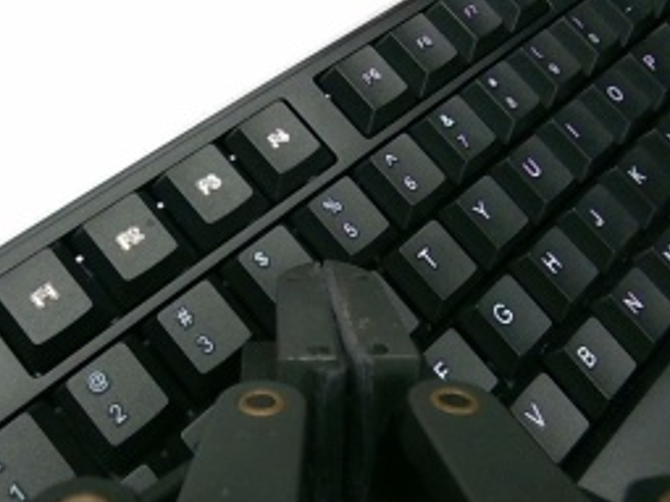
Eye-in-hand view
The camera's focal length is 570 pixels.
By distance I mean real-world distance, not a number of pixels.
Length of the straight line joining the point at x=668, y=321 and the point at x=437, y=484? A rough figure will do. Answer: 4 inches
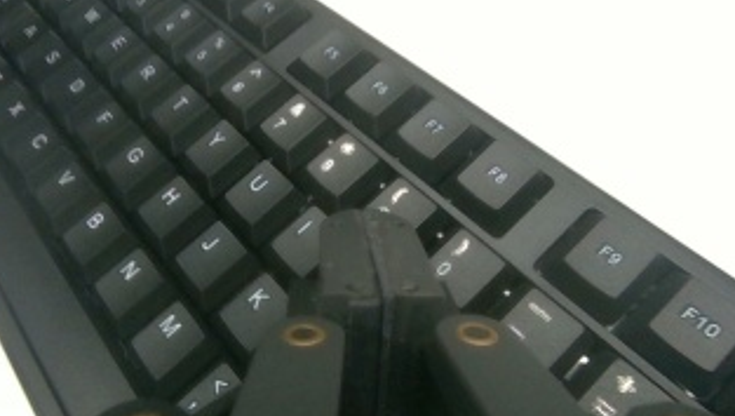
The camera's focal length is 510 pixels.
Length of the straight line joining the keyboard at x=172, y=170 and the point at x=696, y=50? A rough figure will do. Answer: 6 inches
